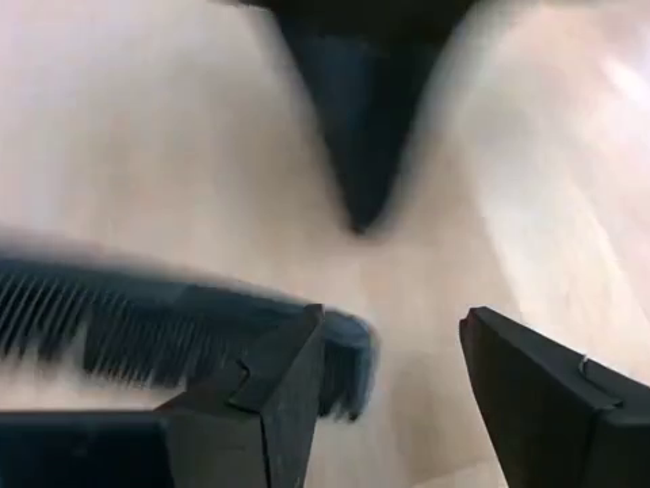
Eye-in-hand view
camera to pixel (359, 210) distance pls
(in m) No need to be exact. 0.13m
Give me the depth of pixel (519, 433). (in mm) 76mm
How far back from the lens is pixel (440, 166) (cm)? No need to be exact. 15cm
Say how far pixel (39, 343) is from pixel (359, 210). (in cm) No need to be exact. 9cm
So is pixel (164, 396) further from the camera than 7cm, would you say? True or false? True
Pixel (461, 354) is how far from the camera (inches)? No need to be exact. 5in
